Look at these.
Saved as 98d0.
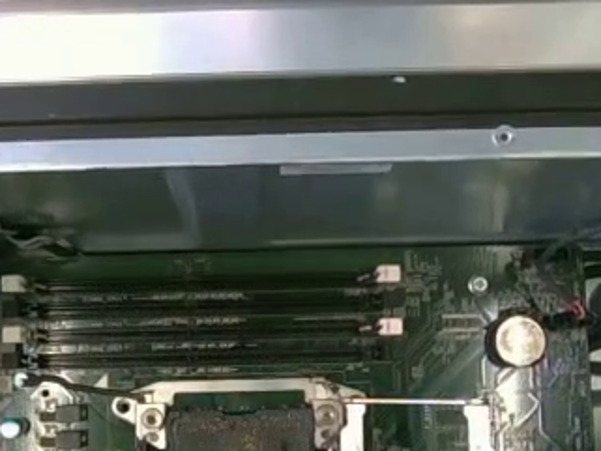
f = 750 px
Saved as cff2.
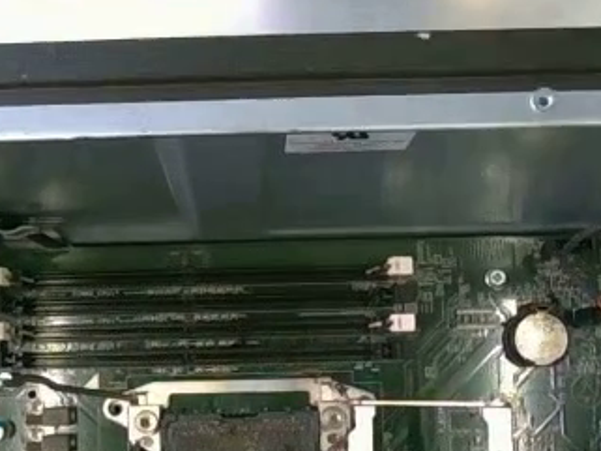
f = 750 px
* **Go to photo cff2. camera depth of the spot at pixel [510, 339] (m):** 0.29
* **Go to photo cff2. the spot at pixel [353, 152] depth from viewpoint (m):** 0.19
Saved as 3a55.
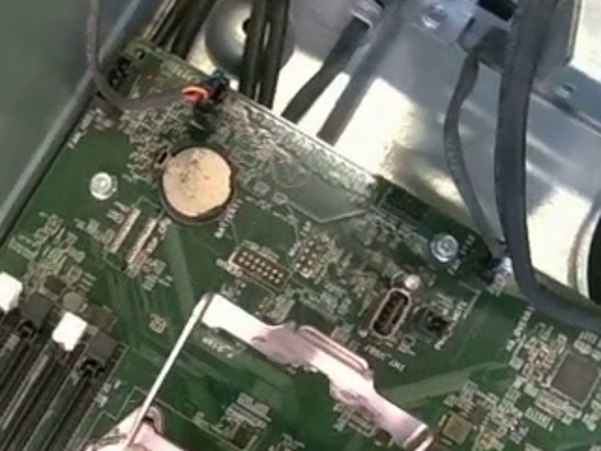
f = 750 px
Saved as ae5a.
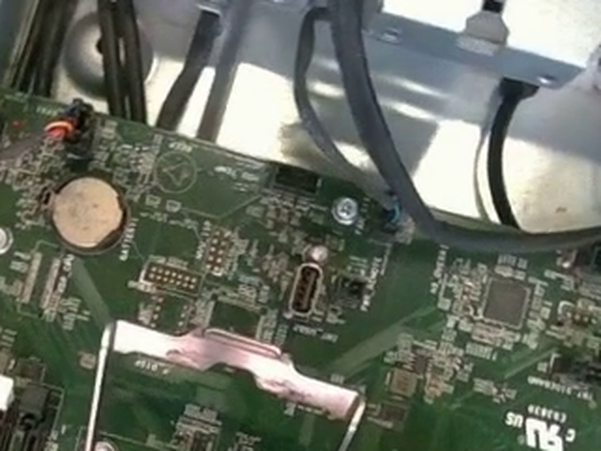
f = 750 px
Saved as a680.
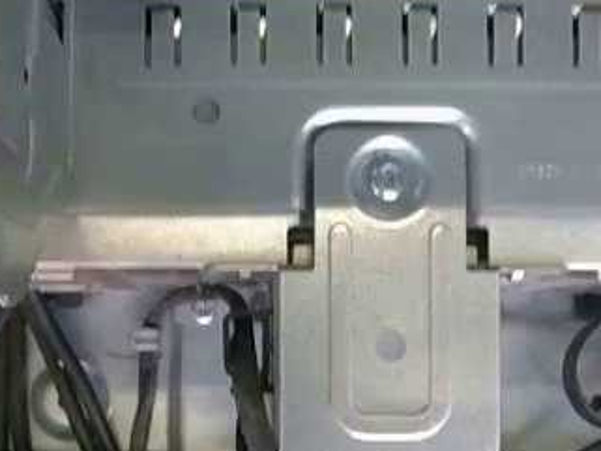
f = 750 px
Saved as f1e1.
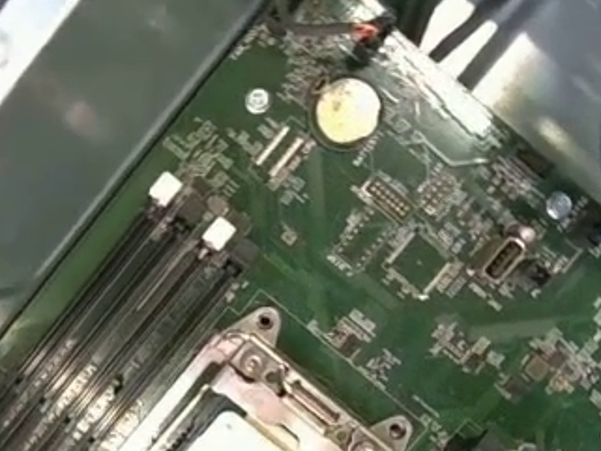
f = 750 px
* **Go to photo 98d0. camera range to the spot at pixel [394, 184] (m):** 0.23
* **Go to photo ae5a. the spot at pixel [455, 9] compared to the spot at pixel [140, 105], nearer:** spot at pixel [455, 9]
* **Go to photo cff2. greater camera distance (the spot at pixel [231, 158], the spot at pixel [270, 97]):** spot at pixel [231, 158]
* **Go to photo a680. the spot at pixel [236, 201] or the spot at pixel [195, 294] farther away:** spot at pixel [195, 294]
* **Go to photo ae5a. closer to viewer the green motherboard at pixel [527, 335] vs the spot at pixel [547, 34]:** spot at pixel [547, 34]
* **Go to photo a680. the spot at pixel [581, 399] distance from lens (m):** 0.23
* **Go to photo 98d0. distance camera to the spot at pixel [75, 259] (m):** 0.30
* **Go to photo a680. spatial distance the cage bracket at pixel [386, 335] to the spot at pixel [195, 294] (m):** 0.08
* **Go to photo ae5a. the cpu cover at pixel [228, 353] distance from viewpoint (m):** 0.21
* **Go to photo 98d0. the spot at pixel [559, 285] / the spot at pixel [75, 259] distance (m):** 0.20
